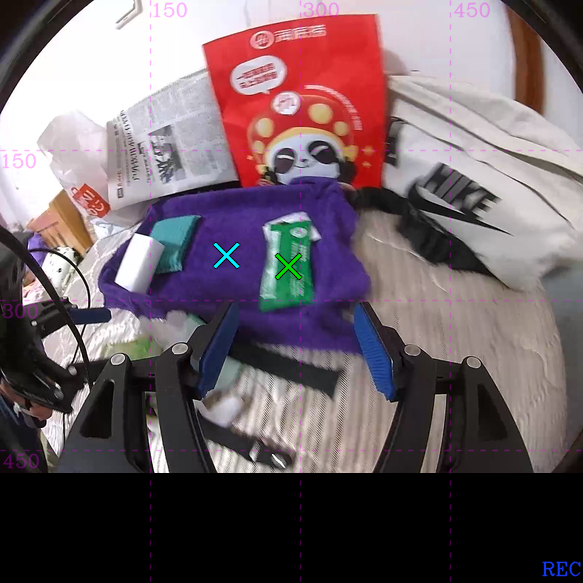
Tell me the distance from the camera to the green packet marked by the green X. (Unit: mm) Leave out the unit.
250
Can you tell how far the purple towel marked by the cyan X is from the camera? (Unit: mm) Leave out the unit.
287
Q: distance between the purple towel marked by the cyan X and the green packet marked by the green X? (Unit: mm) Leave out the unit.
92
